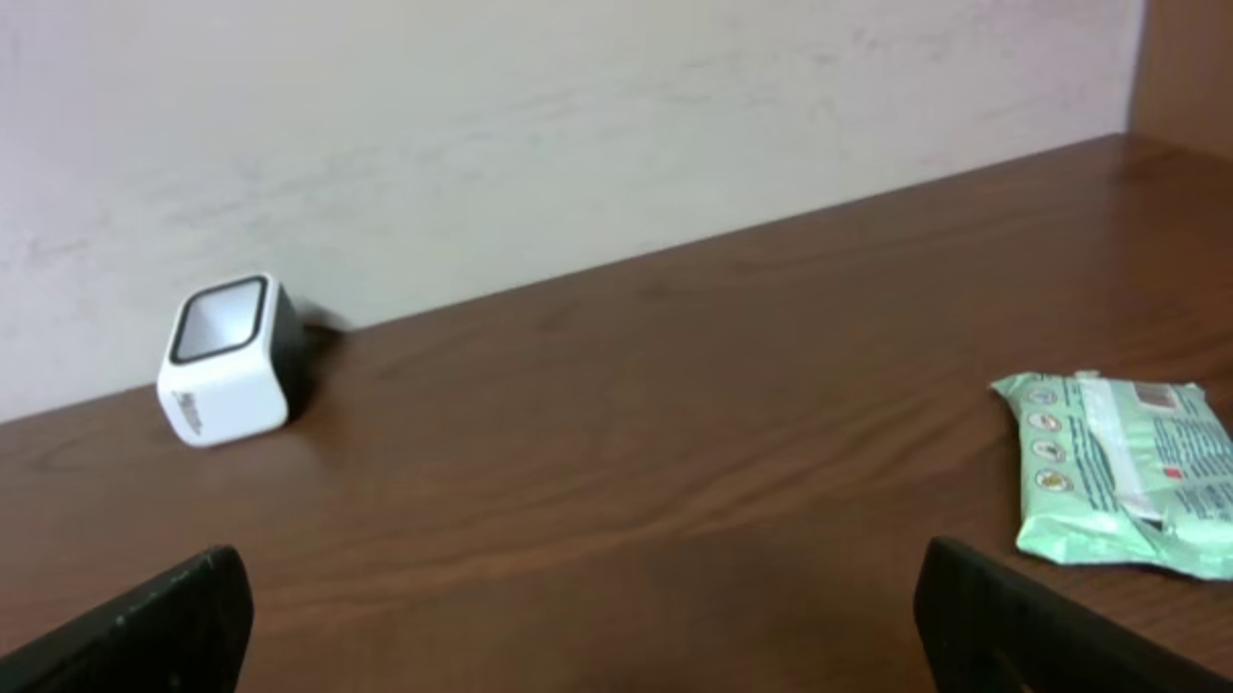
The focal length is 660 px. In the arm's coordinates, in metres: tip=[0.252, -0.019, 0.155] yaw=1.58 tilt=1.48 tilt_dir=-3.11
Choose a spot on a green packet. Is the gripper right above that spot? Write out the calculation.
Green packet: pixel (1126, 447)
Spot straight below the gripper: below the picture
Error right in the picture ≈ 0.199 m
Error up in the picture ≈ 0.158 m
Picture right, in the arm's axes = (cos(yaw), sin(yaw)) = (cos(1.58), sin(1.58)) = (-0.009, 1.000)
Picture up, in the arm's axes = (-sin(yaw), cos(yaw)) = (-1.000, -0.009)
Move = error right × picture right + error up × picture up = 0.199 × (-0.009, 1.000) + 0.158 × (-1.000, -0.009) = (-0.160, 0.198) m
Target = tip + move = (0.252, -0.019) + (-0.160, 0.198) = (0.092, 0.179) m
Length of the move = √((-0.160)² + 0.198²) = 0.255 m
Lined up (within 0.02 m)? 0.255 ≥ 0.02, so no
